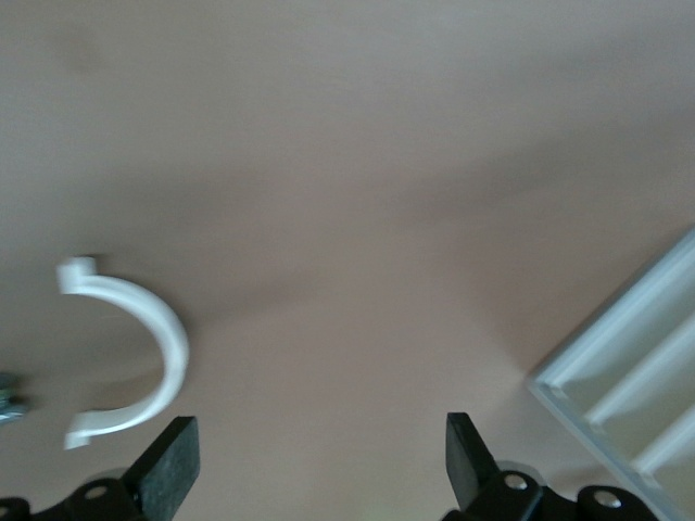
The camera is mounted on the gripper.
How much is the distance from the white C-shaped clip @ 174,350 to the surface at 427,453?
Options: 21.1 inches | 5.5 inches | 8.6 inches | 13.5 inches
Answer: 13.5 inches
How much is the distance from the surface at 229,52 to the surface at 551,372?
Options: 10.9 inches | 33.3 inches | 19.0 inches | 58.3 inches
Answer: 19.0 inches
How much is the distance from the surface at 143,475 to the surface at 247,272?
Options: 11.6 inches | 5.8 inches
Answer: 11.6 inches
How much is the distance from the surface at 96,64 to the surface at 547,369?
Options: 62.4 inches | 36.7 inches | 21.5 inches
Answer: 21.5 inches
